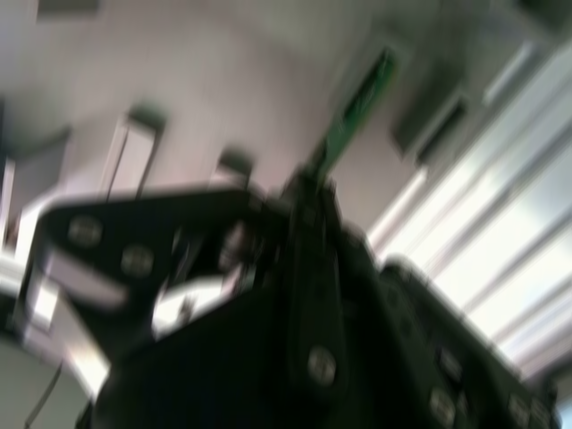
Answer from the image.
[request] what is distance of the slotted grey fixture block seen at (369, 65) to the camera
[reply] Estimated at 13 cm.
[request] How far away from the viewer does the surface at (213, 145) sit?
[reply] Estimated at 17 cm.
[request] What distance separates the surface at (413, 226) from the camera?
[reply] The depth is 20 cm.
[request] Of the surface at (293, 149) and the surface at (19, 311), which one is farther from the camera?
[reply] The surface at (293, 149) is the more distant one.
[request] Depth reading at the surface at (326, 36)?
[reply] The surface at (326, 36) sits about 15 cm away.
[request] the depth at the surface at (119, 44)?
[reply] Estimated at 15 cm.
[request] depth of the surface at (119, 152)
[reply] I'd estimate 17 cm.
